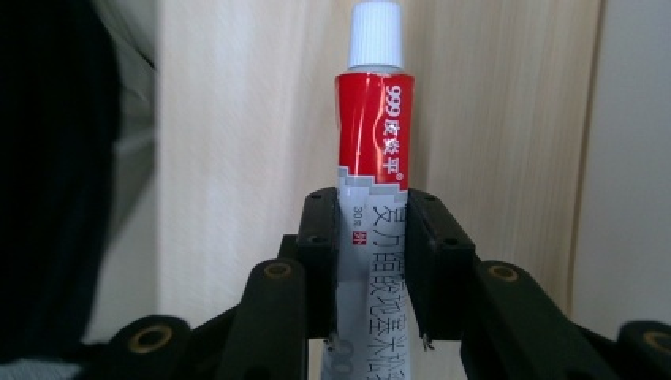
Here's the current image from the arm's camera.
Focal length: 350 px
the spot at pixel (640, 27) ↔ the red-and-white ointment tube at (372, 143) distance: 10cm
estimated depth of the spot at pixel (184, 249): 14cm
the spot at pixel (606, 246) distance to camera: 12cm
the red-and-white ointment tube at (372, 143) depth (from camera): 9cm
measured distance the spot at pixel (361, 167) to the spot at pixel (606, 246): 9cm
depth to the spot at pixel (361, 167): 9cm
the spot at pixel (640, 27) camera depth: 11cm
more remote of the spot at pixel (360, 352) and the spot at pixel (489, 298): the spot at pixel (360, 352)
